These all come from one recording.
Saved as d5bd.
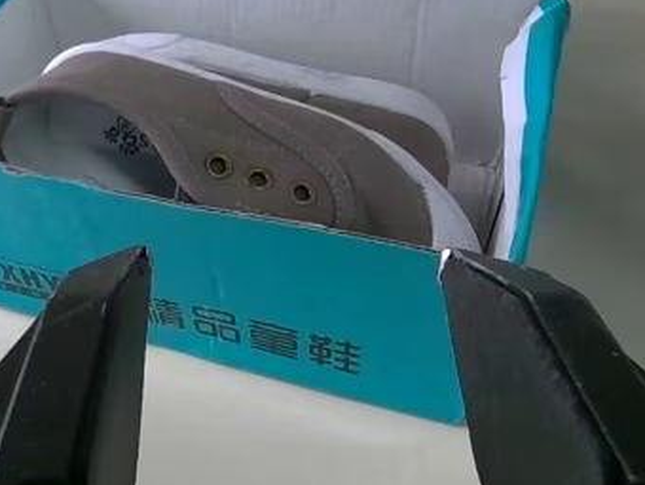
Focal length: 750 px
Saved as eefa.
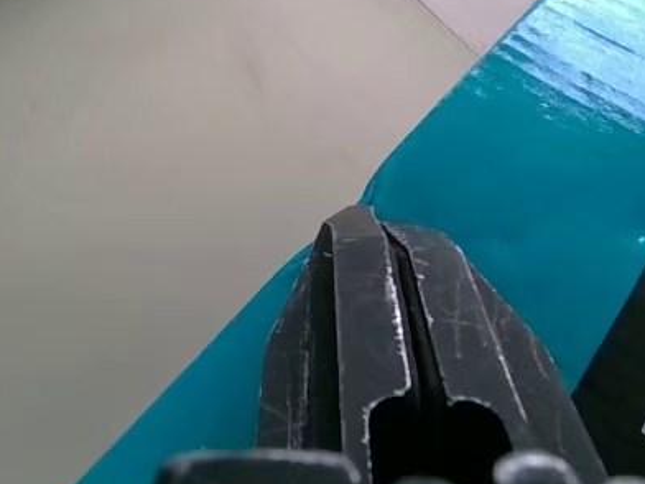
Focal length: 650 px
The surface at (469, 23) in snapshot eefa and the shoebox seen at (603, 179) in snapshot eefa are 0.147 m apart.
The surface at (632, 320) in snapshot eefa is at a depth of 0.111 m.
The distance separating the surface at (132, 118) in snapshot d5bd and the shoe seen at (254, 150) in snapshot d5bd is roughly 0.040 m.
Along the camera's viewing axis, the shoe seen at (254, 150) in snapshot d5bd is 0.224 m out.
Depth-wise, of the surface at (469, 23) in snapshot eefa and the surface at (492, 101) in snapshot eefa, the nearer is the surface at (492, 101) in snapshot eefa.
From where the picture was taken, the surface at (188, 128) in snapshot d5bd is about 0.224 m away.
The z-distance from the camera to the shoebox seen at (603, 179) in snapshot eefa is 0.125 m.
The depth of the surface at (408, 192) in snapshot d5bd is 0.223 m.
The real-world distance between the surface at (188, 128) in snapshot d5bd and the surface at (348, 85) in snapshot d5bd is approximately 0.061 m.
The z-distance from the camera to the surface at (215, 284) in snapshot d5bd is 0.223 m.
